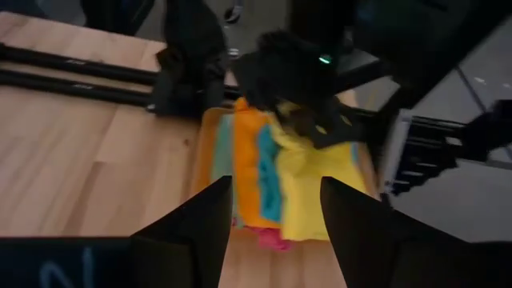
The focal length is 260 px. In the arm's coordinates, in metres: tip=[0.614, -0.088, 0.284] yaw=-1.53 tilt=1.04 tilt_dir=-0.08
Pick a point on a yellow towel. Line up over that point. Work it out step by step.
Yellow towel: pixel (305, 163)
Going straight down, the gripper lands: below the image
Error right in the image ≈ 0.070 m
Error up in the image ≈ 0.113 m
Image right, in the arm's axes = (cos(yaw), sin(yaw)) = (cos(-1.53), sin(-1.53)) = (0.041, -0.999)
Image up, in the arm's axes = (-sin(yaw), cos(yaw)) = (0.999, 0.041)
Move = error right × image right + error up × image up = 0.070 × (0.041, -0.999) + 0.113 × (0.999, 0.041) = (0.116, -0.065) m
Target = tip + move = (0.614, -0.088) + (0.116, -0.065) = (0.730, -0.153) m
Distance to move = √(0.116² + (-0.065)²) = 0.133 m
Lined up before moving (within 0.02 m)? 0.133 ≥ 0.02, so no
